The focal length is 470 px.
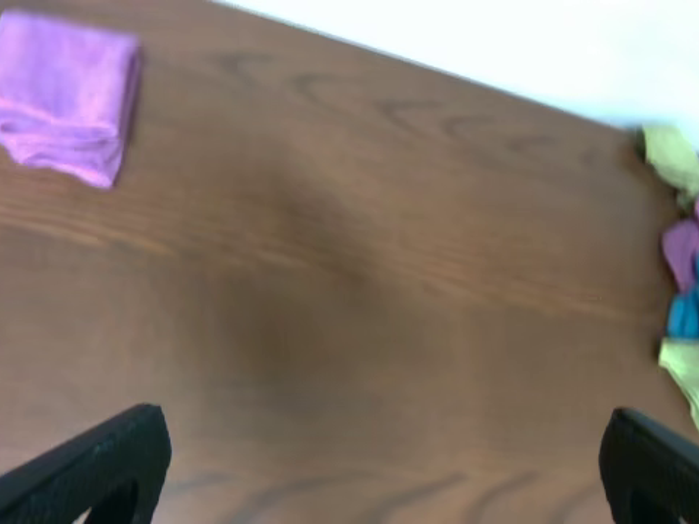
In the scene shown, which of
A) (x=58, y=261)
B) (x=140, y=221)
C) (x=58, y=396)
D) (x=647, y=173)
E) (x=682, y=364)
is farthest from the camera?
(x=647, y=173)

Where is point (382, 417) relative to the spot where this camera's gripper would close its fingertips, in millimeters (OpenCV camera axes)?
(26, 111, 346)

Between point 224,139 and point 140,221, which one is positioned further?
point 224,139

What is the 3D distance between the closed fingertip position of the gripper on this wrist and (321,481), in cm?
34.5

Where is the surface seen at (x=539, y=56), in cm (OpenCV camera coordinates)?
(27.6, -29.9, 66.6)

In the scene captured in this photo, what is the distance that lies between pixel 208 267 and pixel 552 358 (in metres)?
0.386

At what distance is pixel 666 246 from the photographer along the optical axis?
0.654m

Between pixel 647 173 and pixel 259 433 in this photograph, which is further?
pixel 647 173

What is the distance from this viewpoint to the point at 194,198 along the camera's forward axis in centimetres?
47.4

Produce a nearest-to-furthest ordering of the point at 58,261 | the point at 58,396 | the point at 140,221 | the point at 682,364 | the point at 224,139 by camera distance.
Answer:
the point at 58,396, the point at 58,261, the point at 140,221, the point at 224,139, the point at 682,364

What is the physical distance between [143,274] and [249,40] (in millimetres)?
325

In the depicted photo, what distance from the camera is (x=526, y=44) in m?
0.652

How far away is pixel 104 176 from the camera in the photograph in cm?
43.7

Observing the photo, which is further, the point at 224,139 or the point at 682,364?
the point at 682,364

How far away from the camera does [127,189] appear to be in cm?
45.6

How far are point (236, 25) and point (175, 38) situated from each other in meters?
0.078

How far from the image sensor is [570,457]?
1.581ft

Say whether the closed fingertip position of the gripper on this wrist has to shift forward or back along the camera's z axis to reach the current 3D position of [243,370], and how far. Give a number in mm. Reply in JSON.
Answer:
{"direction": "forward", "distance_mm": 326}

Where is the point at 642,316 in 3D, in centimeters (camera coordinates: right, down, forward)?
(39.0, 7.3, 60.0)

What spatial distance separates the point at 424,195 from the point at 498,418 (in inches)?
10.44

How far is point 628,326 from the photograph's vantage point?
58.4 cm

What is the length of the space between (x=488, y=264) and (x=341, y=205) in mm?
188

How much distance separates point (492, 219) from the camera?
1.926 ft

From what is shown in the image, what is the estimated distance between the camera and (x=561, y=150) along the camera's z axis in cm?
68.8

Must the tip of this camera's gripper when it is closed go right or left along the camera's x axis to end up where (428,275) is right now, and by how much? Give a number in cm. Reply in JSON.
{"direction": "right", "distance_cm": 8.3}

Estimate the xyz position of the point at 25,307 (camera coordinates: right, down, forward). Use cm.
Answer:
(-25.7, 3.7, 39.1)

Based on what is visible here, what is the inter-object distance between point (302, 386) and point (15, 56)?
1.260ft
